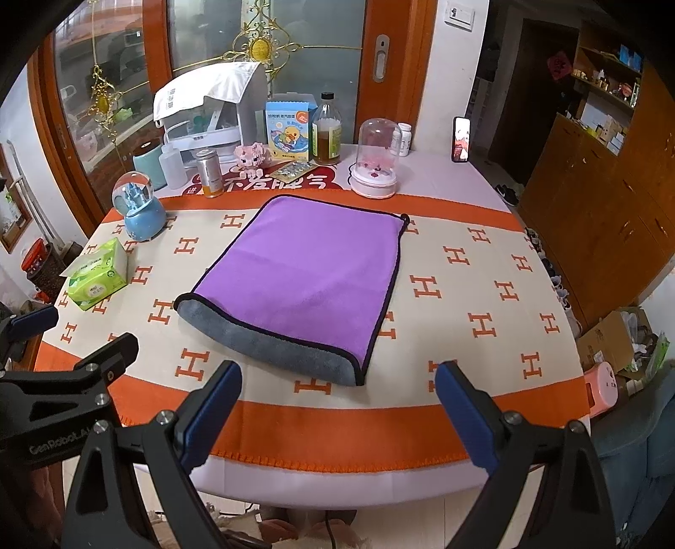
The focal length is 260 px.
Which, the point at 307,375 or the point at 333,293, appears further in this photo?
the point at 333,293

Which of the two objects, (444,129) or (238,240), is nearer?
(238,240)

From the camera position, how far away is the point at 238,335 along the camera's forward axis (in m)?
0.328

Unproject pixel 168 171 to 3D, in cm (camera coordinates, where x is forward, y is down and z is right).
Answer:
(51.9, -31.2, -44.5)

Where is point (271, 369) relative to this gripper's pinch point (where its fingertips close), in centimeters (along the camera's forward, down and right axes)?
(18.6, 6.6, -8.6)

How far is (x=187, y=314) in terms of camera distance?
0.327 m

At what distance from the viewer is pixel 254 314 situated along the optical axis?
356 millimetres

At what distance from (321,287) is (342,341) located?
3.61 inches

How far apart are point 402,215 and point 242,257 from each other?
1.052 feet

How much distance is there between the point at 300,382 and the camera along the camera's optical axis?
30.7cm

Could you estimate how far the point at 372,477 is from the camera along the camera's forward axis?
241 millimetres

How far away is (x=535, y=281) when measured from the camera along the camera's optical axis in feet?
1.412

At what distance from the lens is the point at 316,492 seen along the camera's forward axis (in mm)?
228

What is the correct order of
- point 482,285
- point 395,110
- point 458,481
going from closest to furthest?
point 458,481 → point 482,285 → point 395,110

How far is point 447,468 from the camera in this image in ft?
0.797

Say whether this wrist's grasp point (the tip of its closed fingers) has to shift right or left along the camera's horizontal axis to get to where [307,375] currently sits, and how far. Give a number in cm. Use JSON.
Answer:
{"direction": "left", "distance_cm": 3.9}

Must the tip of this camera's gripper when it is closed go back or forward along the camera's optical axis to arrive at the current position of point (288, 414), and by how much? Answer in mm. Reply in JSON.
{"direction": "forward", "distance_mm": 153}

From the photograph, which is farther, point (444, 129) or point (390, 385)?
point (444, 129)

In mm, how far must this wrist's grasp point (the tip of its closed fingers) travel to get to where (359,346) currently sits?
213

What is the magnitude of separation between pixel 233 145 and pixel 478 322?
2.369ft

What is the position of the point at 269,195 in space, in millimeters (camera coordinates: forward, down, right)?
(534, -210, -153)

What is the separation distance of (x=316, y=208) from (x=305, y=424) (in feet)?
1.280

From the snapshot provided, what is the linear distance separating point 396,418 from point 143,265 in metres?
0.517

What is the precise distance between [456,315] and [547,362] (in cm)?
20.2

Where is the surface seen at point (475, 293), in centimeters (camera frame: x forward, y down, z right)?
(40.3, 0.5, 23.7)

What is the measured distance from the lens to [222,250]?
0.431m

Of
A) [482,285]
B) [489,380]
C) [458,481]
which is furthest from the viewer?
[482,285]
